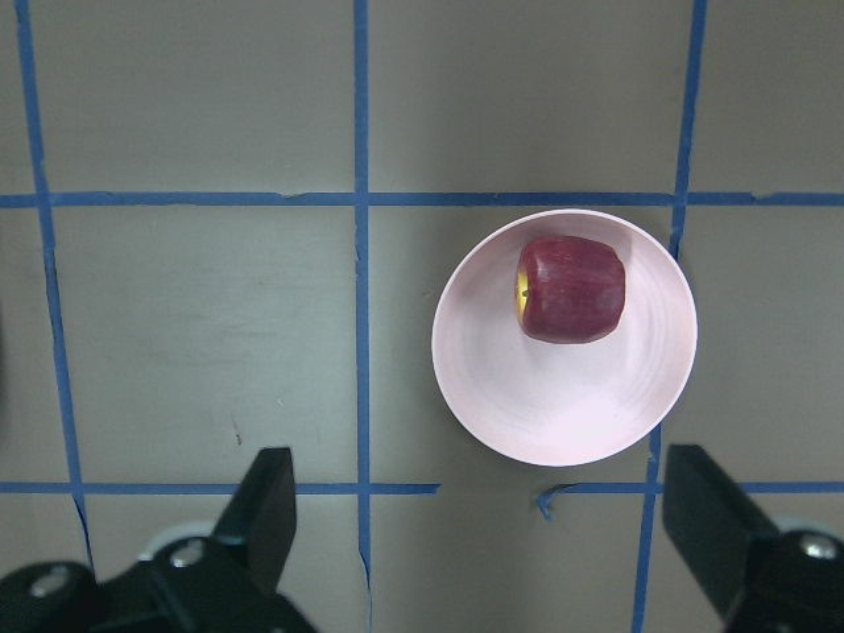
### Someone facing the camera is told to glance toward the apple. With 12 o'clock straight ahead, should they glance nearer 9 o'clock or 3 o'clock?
9 o'clock

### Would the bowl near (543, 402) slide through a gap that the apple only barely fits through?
no

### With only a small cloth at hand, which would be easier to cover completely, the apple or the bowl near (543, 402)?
the apple

